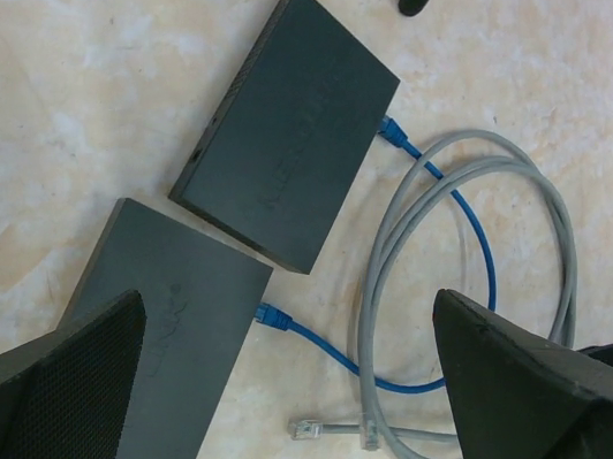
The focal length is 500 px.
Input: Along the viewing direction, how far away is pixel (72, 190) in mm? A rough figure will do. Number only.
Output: 272
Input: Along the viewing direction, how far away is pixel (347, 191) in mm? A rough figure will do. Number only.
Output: 341
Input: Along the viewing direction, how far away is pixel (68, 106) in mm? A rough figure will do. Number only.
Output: 271
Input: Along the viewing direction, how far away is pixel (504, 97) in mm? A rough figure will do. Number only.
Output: 465
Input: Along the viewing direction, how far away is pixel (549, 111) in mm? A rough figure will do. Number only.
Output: 502
